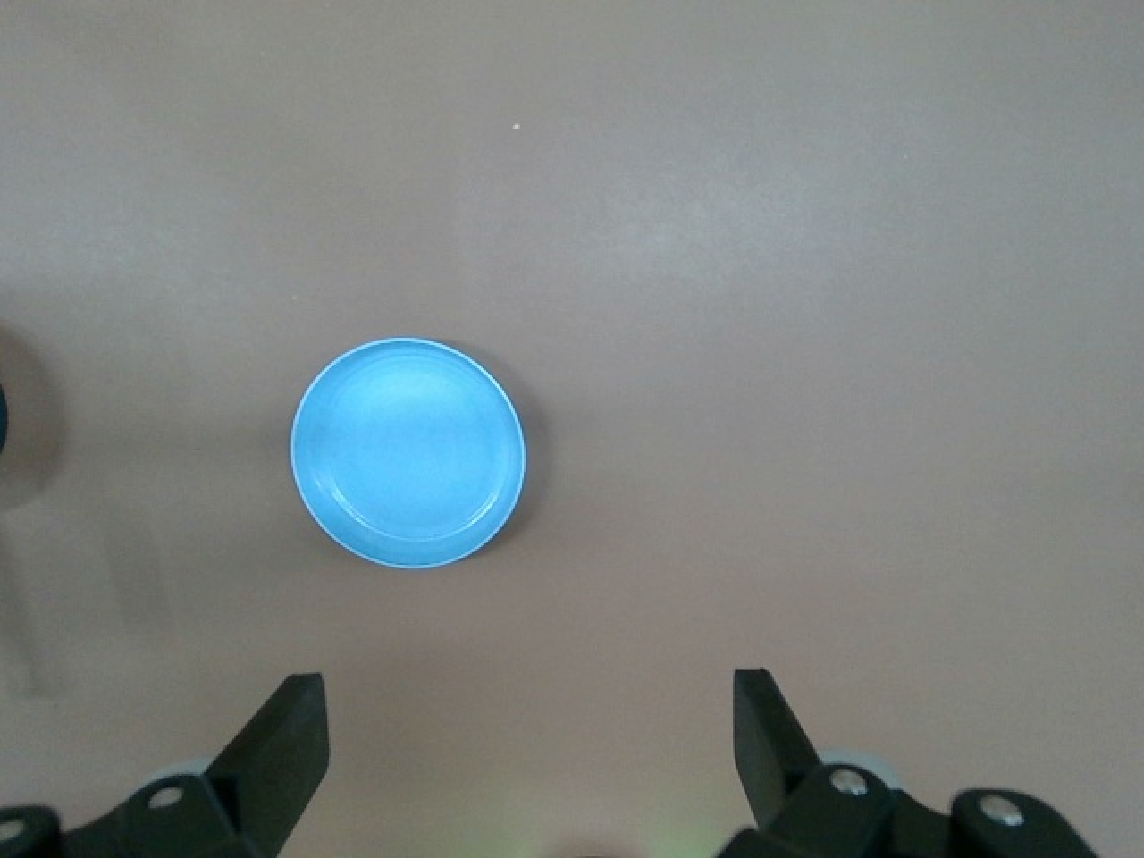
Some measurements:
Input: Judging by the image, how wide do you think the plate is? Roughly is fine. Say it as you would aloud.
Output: twenty centimetres
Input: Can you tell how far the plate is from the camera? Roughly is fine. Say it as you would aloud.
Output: fifty-nine centimetres
